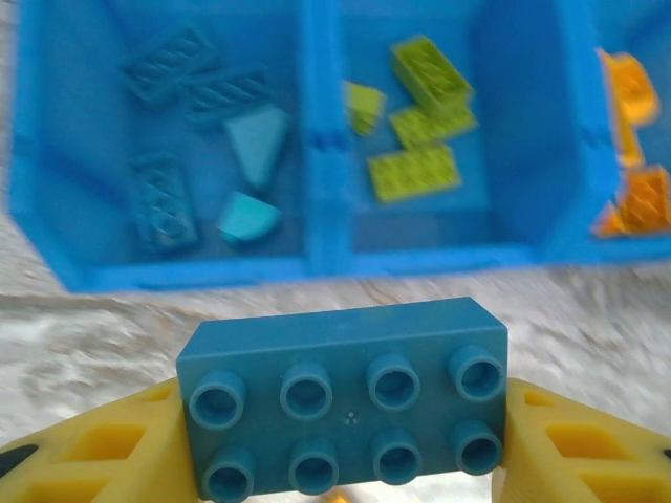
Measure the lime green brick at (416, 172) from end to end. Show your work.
True size ≈ 6.6 cm
Edges: (373, 182), (456, 163)
Size in pixels = sqrt((456 - 373)^2 + (182 - 163)^2) = 85 px
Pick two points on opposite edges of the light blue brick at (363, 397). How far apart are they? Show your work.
True size ≈ 6.2 cm
Edges: (186, 414), (505, 385)
Size in pixels = sqrt((505 - 186)^2 + (414 - 385)^2) = 320 px
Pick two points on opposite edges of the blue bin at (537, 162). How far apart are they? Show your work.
True size ≈ 31.0 cm
Edges: (13, 145), (611, 145)
Size in pixels = 611 - 13 = 598 px
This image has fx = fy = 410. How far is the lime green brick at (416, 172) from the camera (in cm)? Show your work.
Distance from the camera = focal length * true size / size in pixels = 410 * 6.6 / 85 = 31.8 cm
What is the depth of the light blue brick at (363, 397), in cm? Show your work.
Distance from the camera = focal length * true size / size in pixels = 410 * 6.2 / 320 = 7.9 cm
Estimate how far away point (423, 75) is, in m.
0.313
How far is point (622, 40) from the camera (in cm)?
36.1
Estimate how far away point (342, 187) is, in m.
0.207
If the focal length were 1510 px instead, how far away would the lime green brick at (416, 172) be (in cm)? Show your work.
Distance from the camera = focal length * true size / size in pixels = 1510 * 6.6 / 85 = 117.2 cm
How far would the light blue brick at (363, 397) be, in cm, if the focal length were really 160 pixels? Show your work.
Distance from the camera = focal length * true size / size in pixels = 160 * 6.2 / 320 = 3.1 cm
